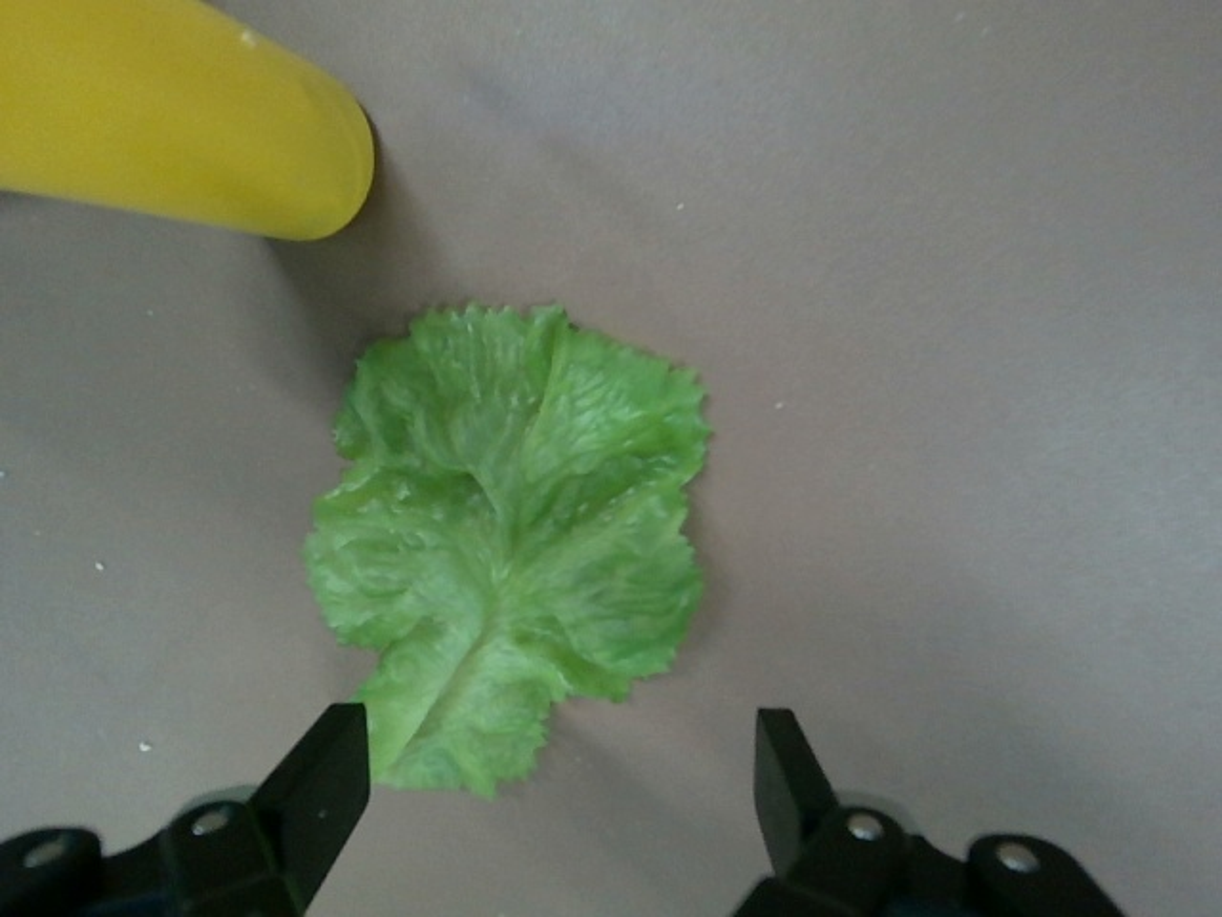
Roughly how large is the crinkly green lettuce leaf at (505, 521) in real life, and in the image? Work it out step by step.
True size ≈ 15.1 cm
Edge pixels: (495, 788), (513, 313)
Apparent size = √((513 - 495)² + (788 - 313)²) = 475 px
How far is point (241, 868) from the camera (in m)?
0.094
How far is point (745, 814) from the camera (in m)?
0.229
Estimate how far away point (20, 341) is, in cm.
24.0
